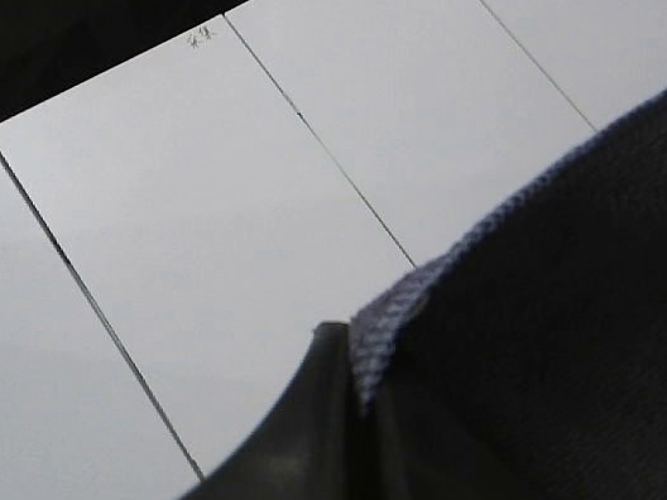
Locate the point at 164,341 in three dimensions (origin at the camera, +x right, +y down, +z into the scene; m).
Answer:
(-0.232, 0.125, 0.885)

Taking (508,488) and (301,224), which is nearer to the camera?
(508,488)

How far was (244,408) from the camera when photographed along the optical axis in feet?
2.883

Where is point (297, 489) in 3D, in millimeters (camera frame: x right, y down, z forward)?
(-4, 25, 69)

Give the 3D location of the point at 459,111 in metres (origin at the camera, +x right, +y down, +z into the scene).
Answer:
(0.215, -0.236, 1.046)

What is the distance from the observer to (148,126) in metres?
0.956

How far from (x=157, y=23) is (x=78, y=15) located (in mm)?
276

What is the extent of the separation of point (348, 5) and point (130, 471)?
31.38 inches

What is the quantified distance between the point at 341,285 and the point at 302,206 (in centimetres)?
13.7

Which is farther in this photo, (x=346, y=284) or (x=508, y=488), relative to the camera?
(x=346, y=284)

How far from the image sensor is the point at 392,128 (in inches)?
40.07

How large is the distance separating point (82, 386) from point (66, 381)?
2.2 cm

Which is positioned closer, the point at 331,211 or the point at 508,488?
the point at 508,488

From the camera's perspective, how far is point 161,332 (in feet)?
2.909

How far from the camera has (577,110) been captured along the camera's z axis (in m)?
1.085

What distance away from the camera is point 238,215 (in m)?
0.943

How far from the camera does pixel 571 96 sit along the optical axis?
42.87 inches

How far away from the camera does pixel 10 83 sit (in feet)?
7.451

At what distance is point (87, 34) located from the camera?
2.345 m

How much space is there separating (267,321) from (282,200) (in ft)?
0.611

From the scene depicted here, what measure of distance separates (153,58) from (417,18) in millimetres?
458
